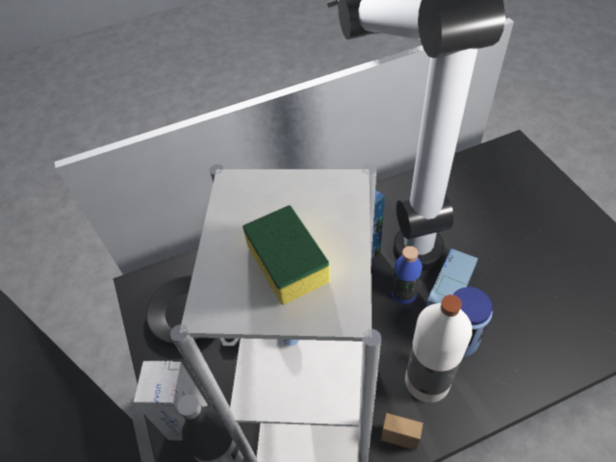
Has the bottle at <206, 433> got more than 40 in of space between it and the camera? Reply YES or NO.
NO.
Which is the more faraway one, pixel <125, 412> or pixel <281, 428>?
Pixel <125, 412>.
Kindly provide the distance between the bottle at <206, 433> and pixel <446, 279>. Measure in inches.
23.8 in.
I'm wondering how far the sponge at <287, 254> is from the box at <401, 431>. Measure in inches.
21.4 in.
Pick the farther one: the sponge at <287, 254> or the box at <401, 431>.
The box.
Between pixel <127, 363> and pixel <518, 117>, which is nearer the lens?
Pixel <127, 363>.
